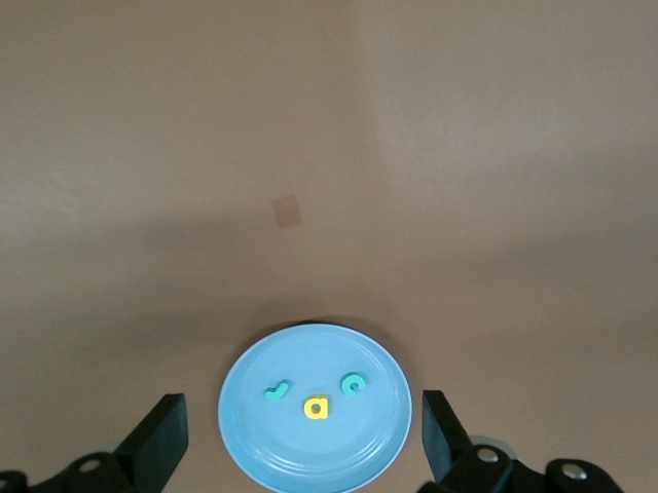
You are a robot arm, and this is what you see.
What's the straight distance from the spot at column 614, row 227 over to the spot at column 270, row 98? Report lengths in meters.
0.37 m

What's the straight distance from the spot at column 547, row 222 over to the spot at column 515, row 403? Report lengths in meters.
0.20 m

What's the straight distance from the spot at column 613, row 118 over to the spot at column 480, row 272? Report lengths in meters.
0.20 m

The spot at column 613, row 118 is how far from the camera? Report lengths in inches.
15 in

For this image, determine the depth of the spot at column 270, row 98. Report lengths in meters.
0.37 m

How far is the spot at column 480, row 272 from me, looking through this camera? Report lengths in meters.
0.41 m

